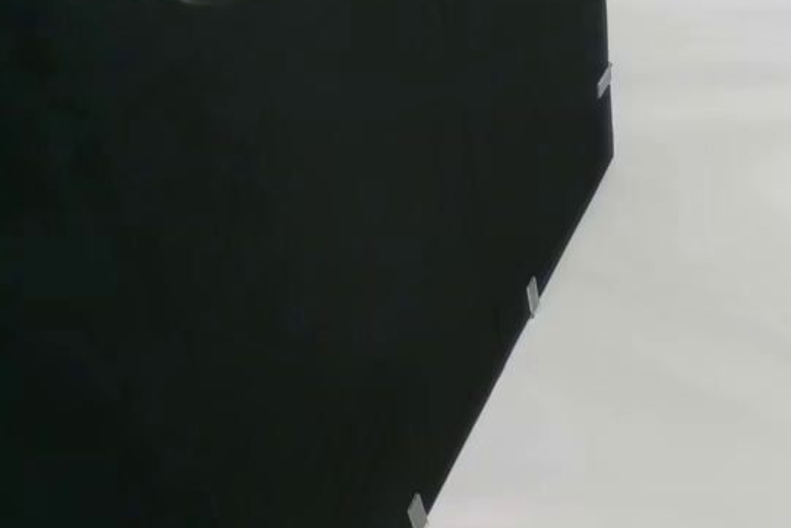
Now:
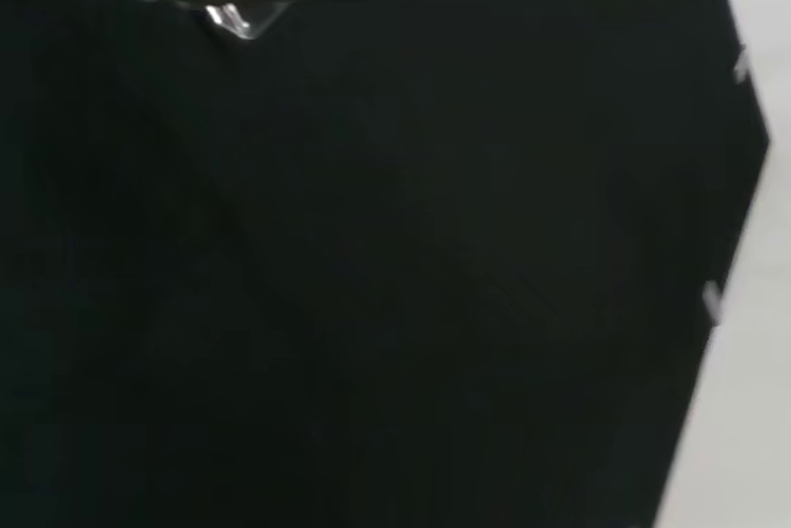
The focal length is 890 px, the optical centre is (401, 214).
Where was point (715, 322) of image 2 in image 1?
[531, 315]
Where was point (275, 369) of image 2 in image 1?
[115, 306]
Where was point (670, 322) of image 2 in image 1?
[491, 309]
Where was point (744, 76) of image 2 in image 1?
[604, 92]
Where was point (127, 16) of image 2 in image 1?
out of view
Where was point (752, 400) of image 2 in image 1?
[547, 391]
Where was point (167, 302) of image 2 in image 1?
[16, 223]
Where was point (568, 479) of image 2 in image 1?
[371, 442]
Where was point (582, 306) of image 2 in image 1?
[418, 284]
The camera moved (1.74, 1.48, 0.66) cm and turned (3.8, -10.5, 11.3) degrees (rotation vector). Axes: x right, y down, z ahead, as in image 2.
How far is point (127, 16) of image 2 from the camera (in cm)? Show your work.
Same point in image 1: out of view, so can't triangulate
Estimated depth ~ 36.3 cm
